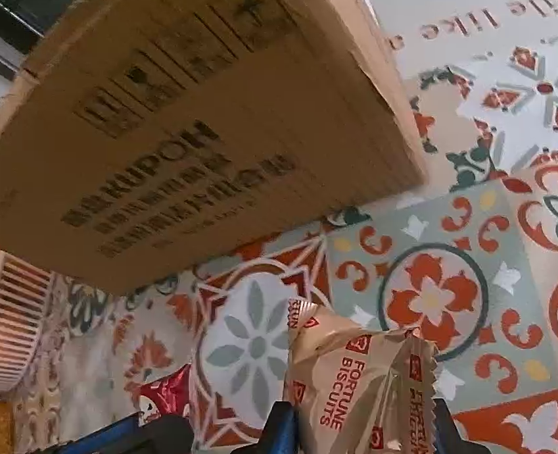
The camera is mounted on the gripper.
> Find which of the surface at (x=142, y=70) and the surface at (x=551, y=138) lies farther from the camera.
The surface at (x=551, y=138)
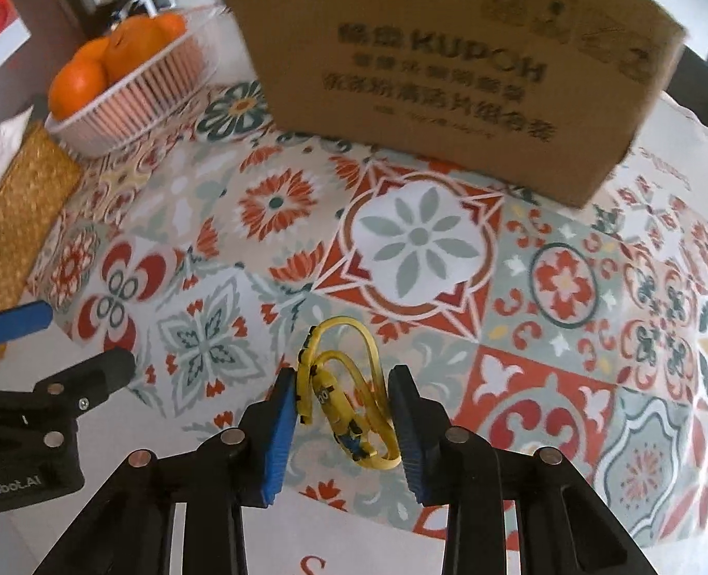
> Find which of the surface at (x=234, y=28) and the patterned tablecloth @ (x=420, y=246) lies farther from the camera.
The surface at (x=234, y=28)
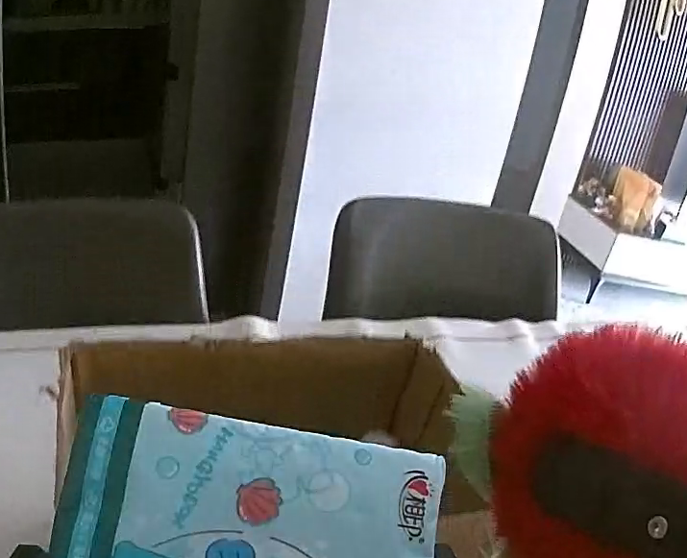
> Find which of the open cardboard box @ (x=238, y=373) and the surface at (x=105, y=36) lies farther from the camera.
The surface at (x=105, y=36)
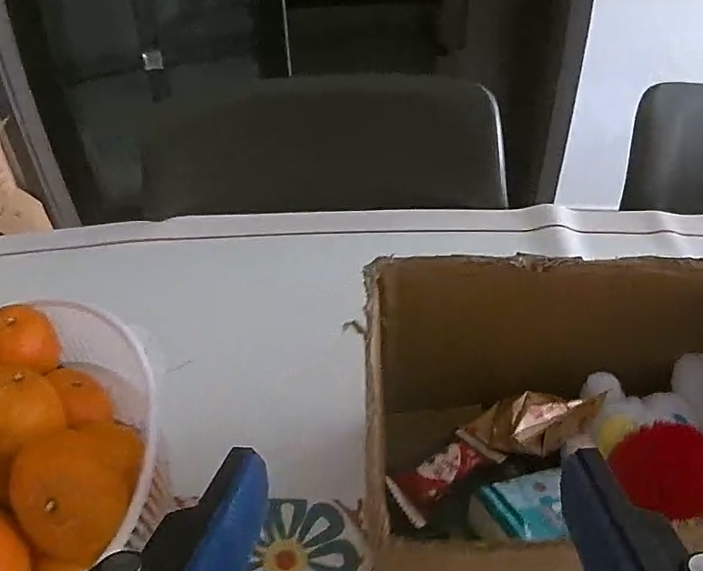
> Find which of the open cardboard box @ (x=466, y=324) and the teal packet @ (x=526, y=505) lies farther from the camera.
The open cardboard box
